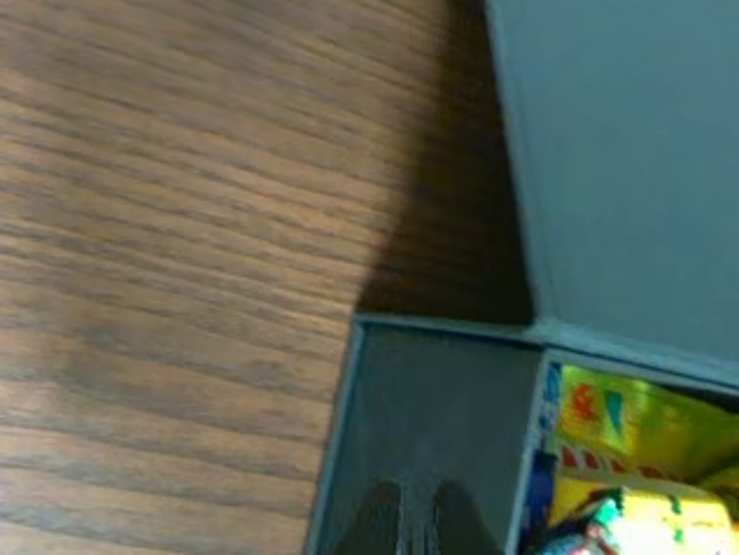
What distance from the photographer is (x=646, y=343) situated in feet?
0.572

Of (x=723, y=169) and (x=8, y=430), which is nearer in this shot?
(x=8, y=430)

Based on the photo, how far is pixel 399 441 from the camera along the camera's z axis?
198 millimetres

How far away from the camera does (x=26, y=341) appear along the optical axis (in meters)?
0.184

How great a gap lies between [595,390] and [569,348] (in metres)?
0.087

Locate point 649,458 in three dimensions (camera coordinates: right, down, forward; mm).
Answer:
(97, 63, 259)

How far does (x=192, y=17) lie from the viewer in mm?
199

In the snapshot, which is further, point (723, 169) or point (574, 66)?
point (723, 169)

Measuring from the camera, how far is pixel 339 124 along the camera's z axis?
22.0 cm

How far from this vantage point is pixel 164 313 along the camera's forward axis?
7.81 inches

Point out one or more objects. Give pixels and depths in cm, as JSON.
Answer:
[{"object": "lid", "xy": [686, 136], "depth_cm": 22.2}]

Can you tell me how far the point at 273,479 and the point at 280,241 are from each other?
6.6 cm

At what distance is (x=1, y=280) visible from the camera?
181mm

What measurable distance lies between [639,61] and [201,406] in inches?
6.42

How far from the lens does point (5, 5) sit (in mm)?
179

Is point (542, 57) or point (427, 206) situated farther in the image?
point (427, 206)

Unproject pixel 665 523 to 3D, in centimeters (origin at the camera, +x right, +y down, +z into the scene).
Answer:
(8.6, 7.1, 21.6)

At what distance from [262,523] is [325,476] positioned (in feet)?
0.070
